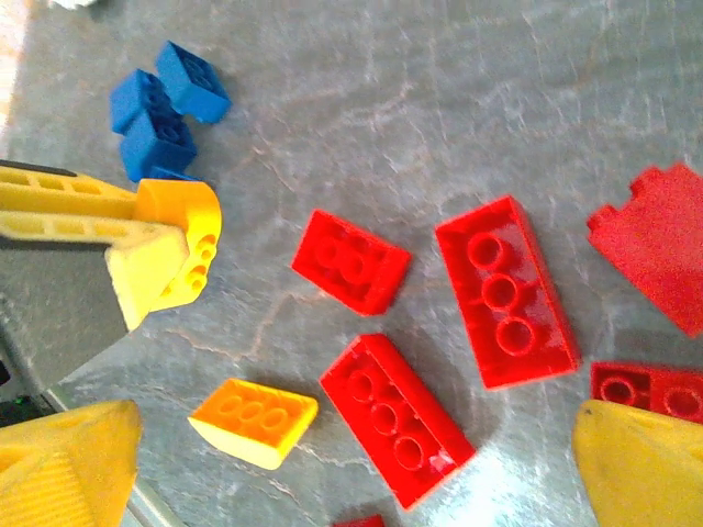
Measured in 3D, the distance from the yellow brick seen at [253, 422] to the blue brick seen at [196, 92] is 0.196 m.
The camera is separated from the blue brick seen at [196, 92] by 0.263 m.
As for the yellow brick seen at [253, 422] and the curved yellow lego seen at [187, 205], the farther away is the yellow brick.
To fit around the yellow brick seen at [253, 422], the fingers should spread 0.036 m.
